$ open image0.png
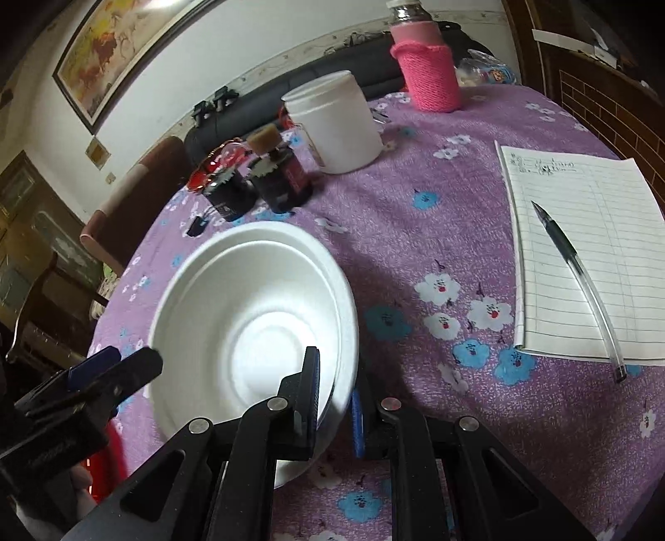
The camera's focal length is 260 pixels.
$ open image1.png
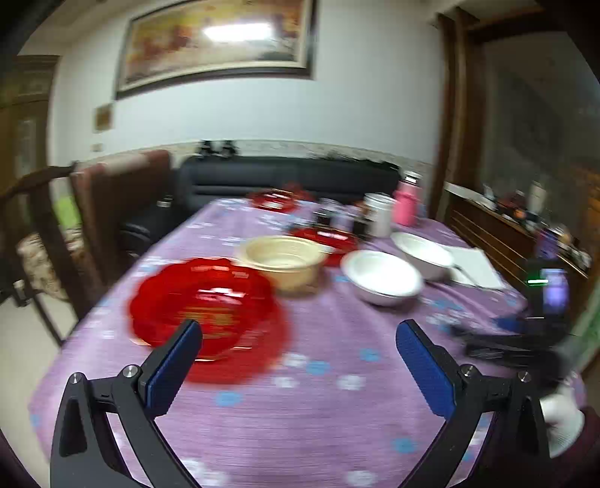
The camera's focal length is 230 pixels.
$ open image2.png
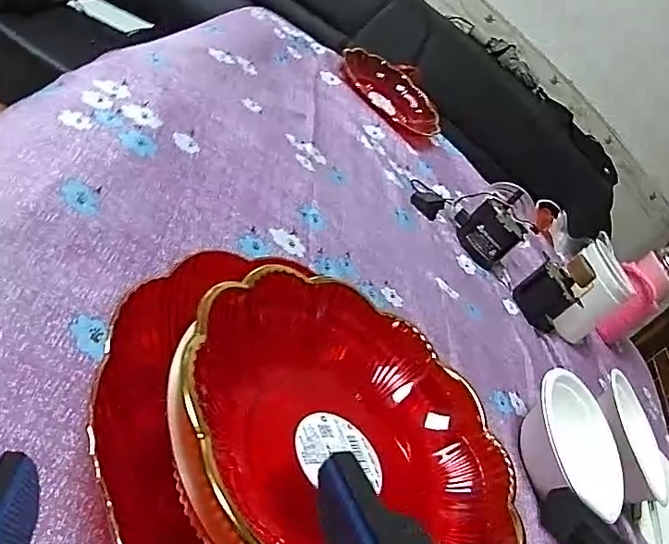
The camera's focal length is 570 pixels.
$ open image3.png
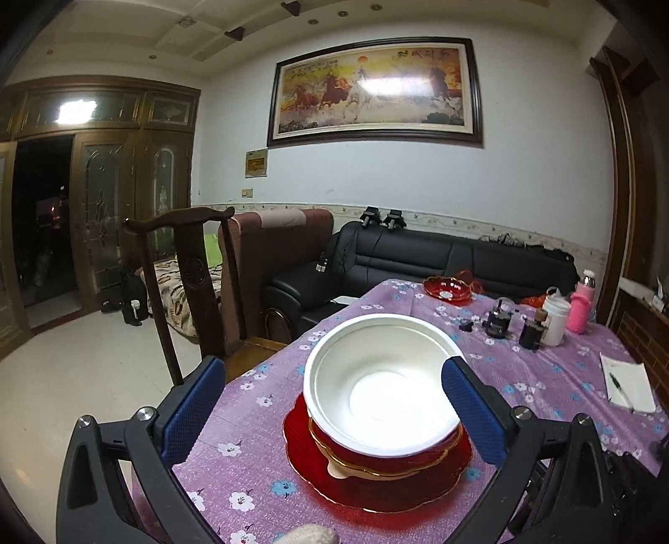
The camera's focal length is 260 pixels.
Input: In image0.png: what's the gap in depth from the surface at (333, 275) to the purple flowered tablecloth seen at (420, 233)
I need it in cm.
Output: 6.5 cm
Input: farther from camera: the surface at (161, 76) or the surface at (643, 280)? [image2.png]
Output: the surface at (643, 280)
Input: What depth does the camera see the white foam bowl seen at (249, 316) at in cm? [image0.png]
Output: 17.1 cm
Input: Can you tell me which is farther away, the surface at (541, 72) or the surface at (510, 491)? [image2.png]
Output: the surface at (541, 72)
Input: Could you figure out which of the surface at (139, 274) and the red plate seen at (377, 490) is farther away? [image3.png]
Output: the surface at (139, 274)
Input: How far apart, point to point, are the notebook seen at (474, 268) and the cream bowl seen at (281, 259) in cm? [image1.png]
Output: 48.3 cm
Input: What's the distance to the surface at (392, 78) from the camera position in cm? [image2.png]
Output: 79.4 cm
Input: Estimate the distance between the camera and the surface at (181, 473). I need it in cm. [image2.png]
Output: 15.2 cm
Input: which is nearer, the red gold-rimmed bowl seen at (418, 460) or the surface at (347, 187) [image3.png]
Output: the red gold-rimmed bowl seen at (418, 460)
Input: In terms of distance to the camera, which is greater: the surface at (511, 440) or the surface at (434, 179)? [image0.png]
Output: the surface at (434, 179)
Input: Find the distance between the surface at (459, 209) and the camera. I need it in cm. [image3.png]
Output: 164.2 cm
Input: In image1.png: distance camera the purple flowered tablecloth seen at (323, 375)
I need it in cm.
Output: 23.2 cm
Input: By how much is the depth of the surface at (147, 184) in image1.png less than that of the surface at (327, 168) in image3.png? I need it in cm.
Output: 70.1 cm
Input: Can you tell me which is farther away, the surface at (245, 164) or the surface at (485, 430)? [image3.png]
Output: the surface at (245, 164)
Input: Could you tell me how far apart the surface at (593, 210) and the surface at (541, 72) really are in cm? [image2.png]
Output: 47.2 cm
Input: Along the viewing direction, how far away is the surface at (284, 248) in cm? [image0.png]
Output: 14.1 cm
